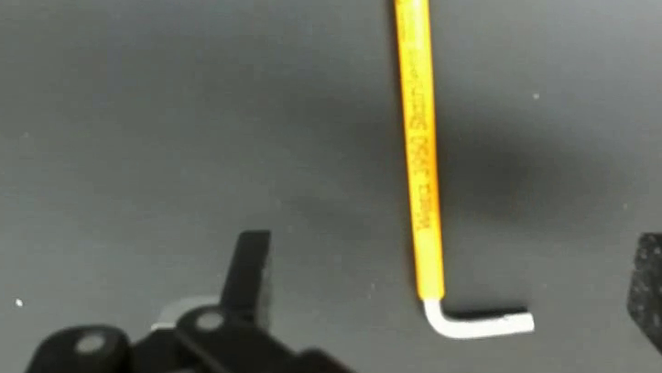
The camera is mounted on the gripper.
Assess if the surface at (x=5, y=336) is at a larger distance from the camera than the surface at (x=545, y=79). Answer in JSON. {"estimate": true}
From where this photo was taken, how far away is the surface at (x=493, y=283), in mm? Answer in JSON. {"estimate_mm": 212}
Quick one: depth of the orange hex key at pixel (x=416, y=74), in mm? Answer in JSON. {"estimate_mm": 174}
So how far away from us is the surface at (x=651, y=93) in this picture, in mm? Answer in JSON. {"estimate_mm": 179}
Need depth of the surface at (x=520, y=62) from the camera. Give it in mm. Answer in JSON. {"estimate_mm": 176}
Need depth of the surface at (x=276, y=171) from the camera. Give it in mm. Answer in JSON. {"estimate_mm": 194}
